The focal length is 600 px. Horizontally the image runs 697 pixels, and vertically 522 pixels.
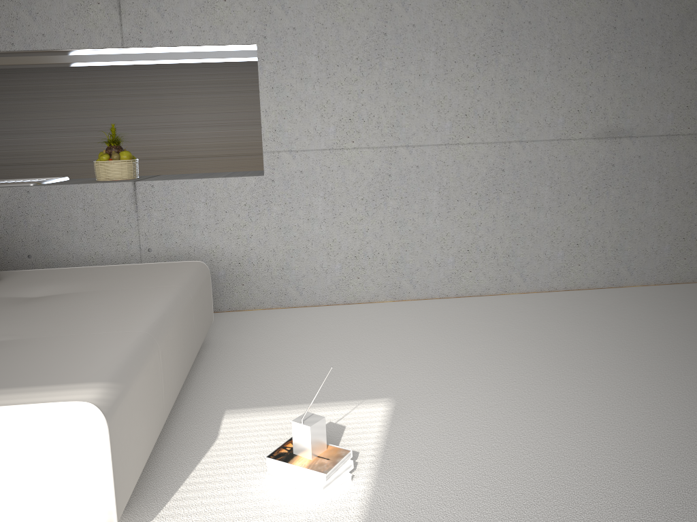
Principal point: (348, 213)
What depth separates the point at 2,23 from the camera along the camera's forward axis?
13.7 feet

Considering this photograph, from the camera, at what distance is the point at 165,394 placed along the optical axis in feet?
8.26

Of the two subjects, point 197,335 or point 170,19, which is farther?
point 170,19

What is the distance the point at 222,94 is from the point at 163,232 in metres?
4.30

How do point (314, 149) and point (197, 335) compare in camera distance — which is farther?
point (314, 149)

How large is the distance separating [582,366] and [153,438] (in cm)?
219

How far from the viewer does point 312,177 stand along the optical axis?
448 cm

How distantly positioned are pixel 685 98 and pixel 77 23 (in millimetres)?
4555

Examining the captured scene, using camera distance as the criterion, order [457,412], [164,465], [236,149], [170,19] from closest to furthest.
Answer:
1. [164,465]
2. [457,412]
3. [170,19]
4. [236,149]

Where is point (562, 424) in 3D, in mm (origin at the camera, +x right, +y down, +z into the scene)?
(920, 911, 2587)

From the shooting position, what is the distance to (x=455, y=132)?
4.54 metres

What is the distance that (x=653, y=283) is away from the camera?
4.81 m

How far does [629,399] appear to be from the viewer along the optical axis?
2.79m

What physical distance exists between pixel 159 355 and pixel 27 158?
273 inches

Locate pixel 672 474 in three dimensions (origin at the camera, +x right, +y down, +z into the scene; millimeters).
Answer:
(1178, 950, 2185)

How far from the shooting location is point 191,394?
10.0 ft

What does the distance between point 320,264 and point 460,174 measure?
1.27 m

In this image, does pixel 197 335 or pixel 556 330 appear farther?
pixel 556 330

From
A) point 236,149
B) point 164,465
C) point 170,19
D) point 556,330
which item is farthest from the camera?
point 236,149

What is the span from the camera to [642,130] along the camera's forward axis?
183 inches

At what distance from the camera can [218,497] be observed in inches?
84.7

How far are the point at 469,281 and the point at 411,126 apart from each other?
4.21 ft

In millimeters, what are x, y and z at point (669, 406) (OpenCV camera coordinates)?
(1445, 874, 2710)
